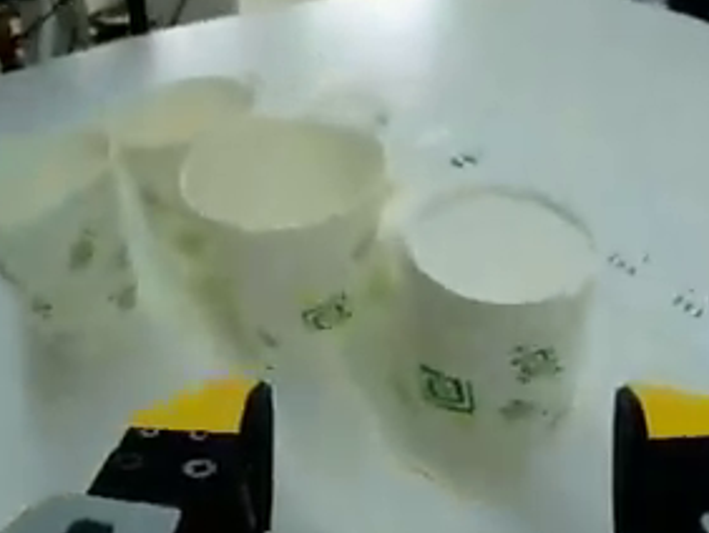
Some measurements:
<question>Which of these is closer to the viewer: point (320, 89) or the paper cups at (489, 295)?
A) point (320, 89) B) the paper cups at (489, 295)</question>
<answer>B</answer>
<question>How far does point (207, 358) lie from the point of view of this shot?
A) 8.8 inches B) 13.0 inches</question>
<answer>A</answer>
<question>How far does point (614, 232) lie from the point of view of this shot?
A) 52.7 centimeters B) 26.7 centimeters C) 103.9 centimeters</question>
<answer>B</answer>
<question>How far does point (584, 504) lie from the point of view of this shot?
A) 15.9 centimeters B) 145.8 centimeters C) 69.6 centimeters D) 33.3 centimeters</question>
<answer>A</answer>
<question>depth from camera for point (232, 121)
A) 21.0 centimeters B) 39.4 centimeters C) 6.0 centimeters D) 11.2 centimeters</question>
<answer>A</answer>
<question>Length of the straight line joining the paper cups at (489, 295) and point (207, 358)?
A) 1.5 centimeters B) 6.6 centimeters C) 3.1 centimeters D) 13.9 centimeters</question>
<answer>D</answer>
